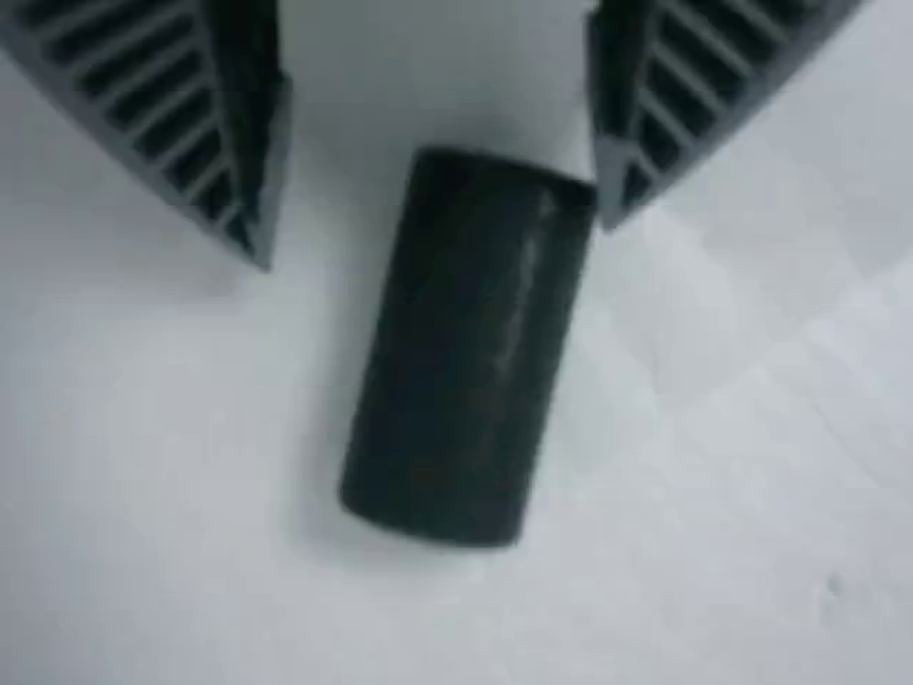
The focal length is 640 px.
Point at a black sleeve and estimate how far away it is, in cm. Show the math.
Pixel: (465, 357)
Opposite edges: (423, 538), (511, 159)
Size in pixels = √((511 - 423)² + (538 - 159)²) = 389 px
Actual size ≈ 6.6 cm
Depth = focal length × actual size / size in pixels = 640 × 6.6 / 389 = 10.9 cm
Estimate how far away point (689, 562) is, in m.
0.125
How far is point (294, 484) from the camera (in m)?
0.140
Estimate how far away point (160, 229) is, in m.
0.154
